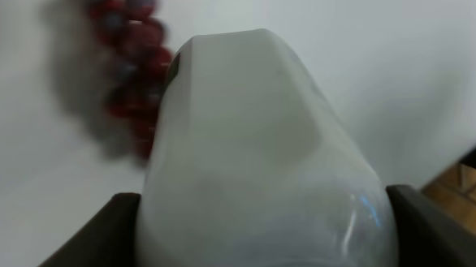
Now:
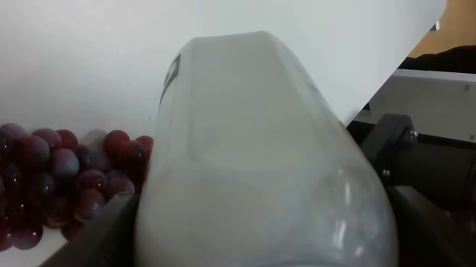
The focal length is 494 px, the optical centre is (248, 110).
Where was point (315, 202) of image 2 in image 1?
moved
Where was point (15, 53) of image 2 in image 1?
[210, 8]
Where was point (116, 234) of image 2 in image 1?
on the gripper
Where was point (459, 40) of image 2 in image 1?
out of view
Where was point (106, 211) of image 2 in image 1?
on the gripper
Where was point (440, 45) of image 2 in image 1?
out of view
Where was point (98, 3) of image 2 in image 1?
out of view
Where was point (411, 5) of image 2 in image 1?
out of view
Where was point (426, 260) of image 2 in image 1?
on the gripper
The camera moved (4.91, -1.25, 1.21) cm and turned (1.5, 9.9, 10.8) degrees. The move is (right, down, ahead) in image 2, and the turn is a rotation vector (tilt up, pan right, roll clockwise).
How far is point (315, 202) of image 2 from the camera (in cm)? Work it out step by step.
Same point in image 1: it moved, so can't triangulate
Depth by eye: about 8.7 cm
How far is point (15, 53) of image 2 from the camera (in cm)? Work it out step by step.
Same point in image 1: (210, 8)
Lens distortion: small
Corrected for the turn = (210, 8) rotated by (-1.5, -9.9, -10.8) degrees = (105, 36)
Shift in x = 105 - 15 = 90 px
Pixels from centre = 105 - 248 = -143 px
Depth = (focal length * move right - pixels from centre * move ahead) / shift = (494 * 4.91 - (-143) * 1.21) / 90 = (2425.54 - (-173.03)) / 90 = 2598.57 / 90 = 28.9 cm
